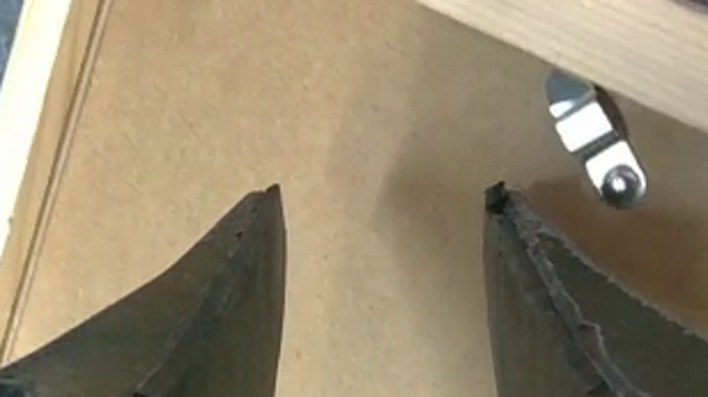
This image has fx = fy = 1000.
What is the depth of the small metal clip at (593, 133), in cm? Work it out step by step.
Physical span ≈ 2.2 cm
Opposite edges: (568, 74), (625, 207)
Span in the image = √((625 − 568)² + (207 − 74)²) = 145 px
Depth = focal length × physical span / span in the image = 1000 × 2.2 / 145 = 15.2 cm
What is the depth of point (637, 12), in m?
0.136
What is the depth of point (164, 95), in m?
0.197
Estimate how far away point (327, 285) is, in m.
0.177
